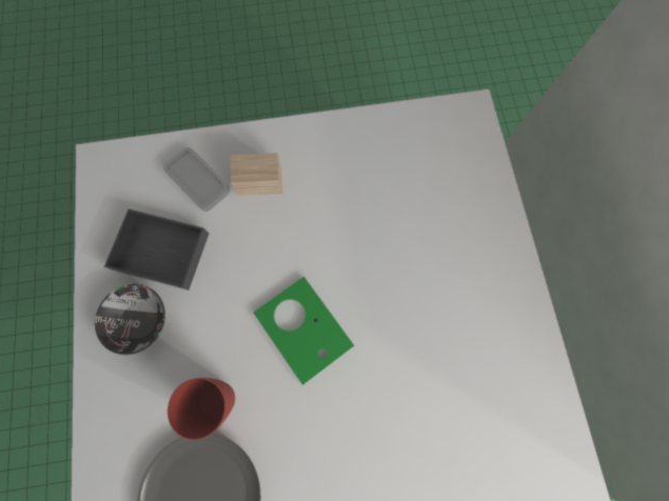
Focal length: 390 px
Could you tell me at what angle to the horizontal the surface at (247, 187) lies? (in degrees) ~90°
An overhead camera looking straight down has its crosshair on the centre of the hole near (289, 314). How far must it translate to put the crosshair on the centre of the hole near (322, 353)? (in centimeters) ~7 cm
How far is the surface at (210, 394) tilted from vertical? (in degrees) ~89°
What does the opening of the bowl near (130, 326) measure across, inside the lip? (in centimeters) ~9 cm
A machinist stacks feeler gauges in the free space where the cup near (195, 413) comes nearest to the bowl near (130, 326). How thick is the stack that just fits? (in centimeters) ~9 cm
